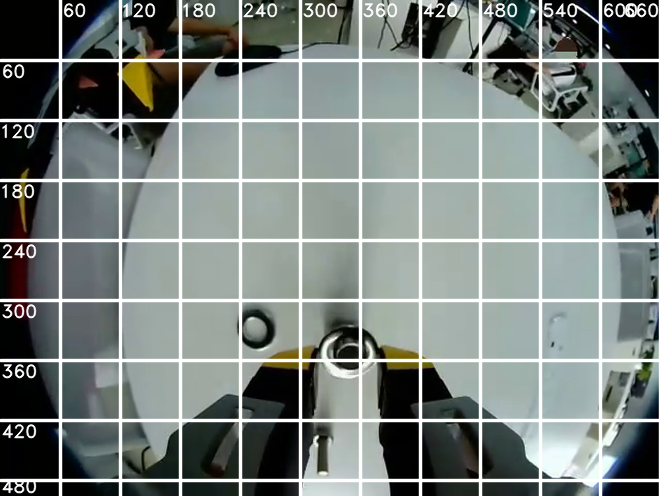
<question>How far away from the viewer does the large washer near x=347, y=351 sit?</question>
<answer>112 mm.</answer>
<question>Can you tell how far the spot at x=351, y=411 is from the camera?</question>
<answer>160 mm.</answer>
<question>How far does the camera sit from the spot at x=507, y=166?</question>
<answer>220 mm.</answer>
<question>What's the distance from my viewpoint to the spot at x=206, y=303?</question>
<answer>172 mm.</answer>
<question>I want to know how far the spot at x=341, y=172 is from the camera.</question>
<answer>201 mm.</answer>
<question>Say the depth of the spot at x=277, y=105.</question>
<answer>217 mm.</answer>
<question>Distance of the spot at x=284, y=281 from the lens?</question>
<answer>180 mm.</answer>
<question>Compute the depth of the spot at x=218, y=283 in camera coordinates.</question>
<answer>176 mm.</answer>
